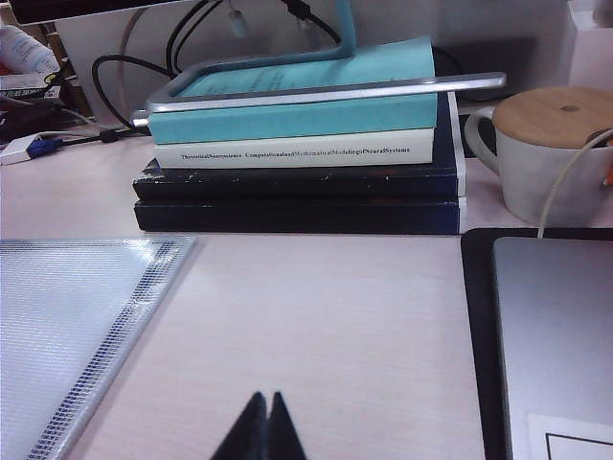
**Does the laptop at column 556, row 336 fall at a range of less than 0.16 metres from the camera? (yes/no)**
No

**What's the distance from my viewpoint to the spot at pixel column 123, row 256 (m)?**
It's roughly 0.385 metres from the lens.

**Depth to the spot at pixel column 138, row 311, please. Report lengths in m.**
Around 0.322 metres.

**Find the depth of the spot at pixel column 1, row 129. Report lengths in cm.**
I'd estimate 66.9 centimetres.

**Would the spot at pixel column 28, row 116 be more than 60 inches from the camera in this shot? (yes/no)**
No

